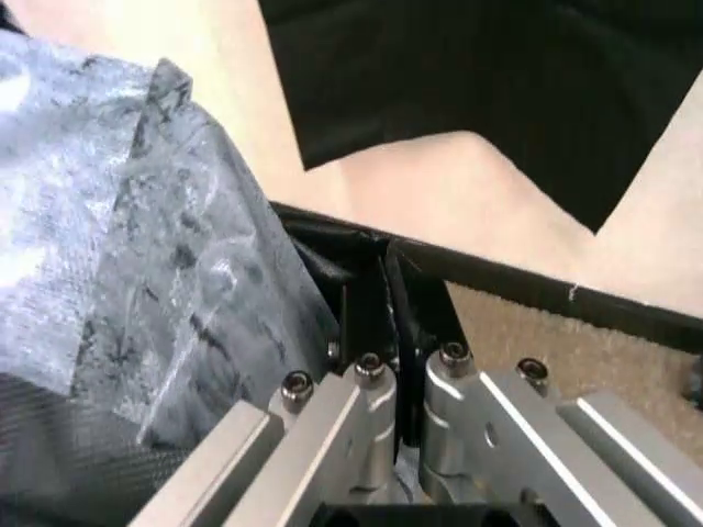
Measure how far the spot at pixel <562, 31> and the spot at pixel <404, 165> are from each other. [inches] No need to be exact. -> About 8 inches.
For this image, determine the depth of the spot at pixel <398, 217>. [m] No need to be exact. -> About 0.49 metres.
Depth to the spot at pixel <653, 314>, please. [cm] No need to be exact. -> About 43 centimetres.
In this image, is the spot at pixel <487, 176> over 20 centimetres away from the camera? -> Yes.
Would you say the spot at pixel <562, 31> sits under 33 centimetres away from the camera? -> Yes.
